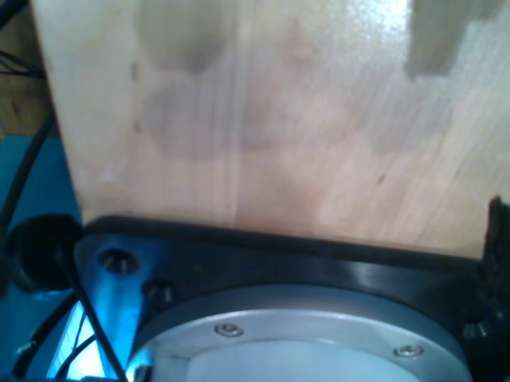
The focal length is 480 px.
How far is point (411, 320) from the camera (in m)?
0.14
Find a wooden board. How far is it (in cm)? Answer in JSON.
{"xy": [335, 119], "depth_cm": 10.6}
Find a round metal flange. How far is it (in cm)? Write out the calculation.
Location: (268, 333)
Opposite edges: (139, 333), (449, 333)
Apparent span = 449 - 139 = 310 px
Actual span ≈ 9.7 cm
Distance = focal length · actual span / apparent span = 480 · 9.7 / 310 = 15.0 cm
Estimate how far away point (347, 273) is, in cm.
13.5
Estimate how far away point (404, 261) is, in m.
0.13
